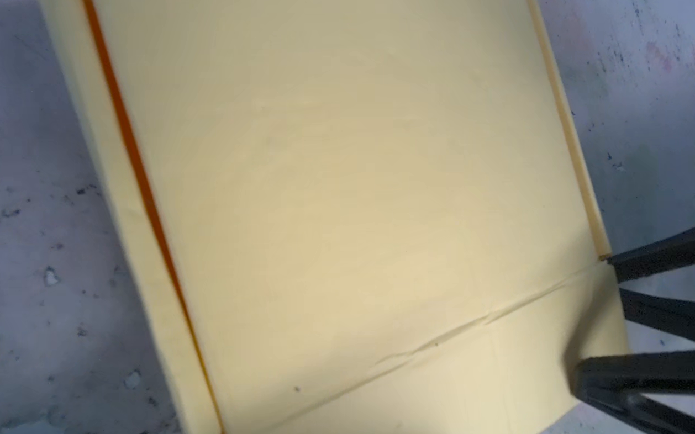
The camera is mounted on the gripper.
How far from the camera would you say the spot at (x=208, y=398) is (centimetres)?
Looks like 7.4 centimetres.

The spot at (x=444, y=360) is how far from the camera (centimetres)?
Somewhere near 10.0 centimetres.

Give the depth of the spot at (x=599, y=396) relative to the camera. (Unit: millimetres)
Maybe 118 millimetres.

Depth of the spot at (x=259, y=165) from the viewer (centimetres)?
Roughly 9.4 centimetres.

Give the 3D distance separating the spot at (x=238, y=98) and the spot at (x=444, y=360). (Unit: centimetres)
Straight line: 8.4 centimetres.

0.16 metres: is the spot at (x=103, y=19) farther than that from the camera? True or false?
False

